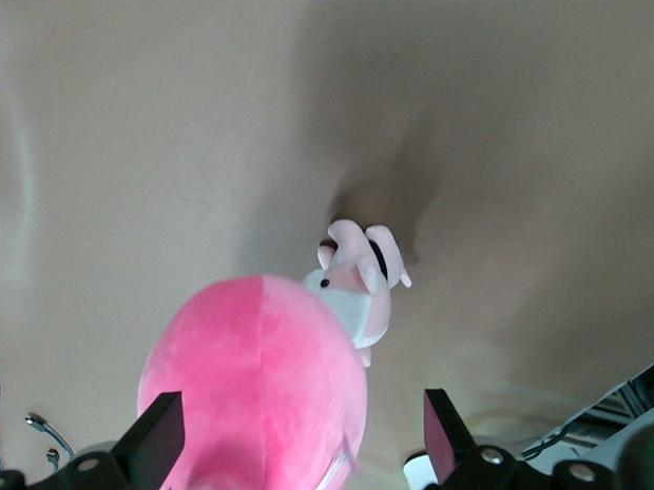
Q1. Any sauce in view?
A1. no

Q2. Point to any toy.
A2. (255, 394)

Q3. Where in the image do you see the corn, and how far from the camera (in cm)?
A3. I don't see any corn in this image.

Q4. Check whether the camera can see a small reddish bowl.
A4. no

Q5. 20 cm: is the pale pink-and-white puppy plush farther than that from the camera?
A5. yes

